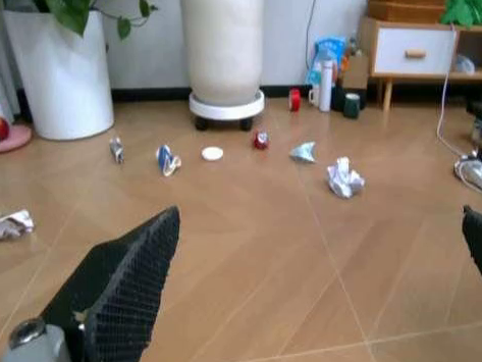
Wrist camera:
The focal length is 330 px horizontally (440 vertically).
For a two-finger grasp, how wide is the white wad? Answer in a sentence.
The white wad is approximately 11 cm in width.
